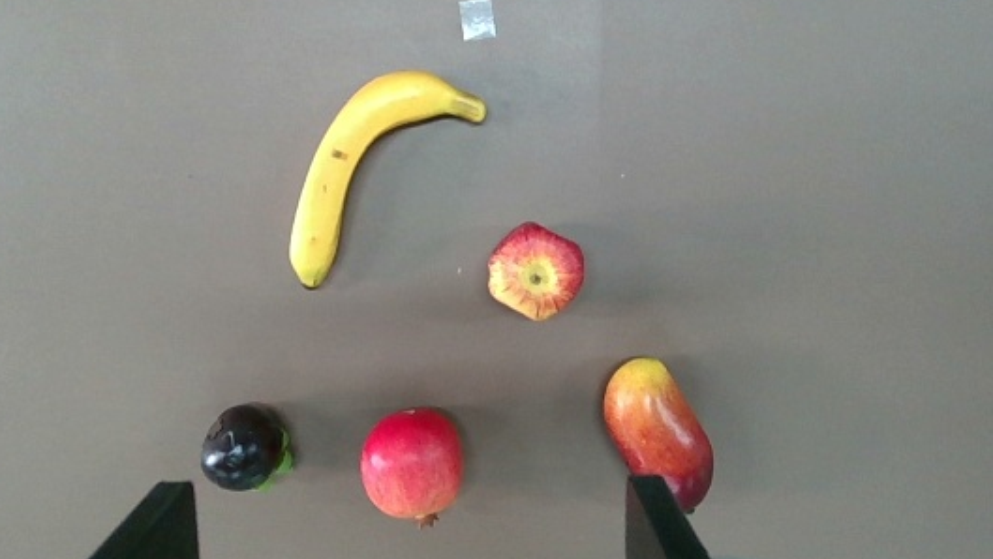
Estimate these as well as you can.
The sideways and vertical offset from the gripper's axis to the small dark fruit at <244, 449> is 0.150 metres to the left and 0.138 metres down.
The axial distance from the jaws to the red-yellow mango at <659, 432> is 0.346 metres.
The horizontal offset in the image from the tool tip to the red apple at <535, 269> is 0.061 metres to the right.
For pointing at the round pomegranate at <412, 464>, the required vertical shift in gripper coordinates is down.
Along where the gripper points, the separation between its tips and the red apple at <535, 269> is 0.339 metres.
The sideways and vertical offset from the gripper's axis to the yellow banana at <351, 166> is 0.070 metres to the left and 0.069 metres up.
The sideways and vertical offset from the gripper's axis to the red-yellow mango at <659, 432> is 0.151 metres to the right and 0.121 metres down.
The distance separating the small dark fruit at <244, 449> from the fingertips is 0.413 metres.
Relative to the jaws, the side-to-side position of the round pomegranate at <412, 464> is 0.026 metres to the left.
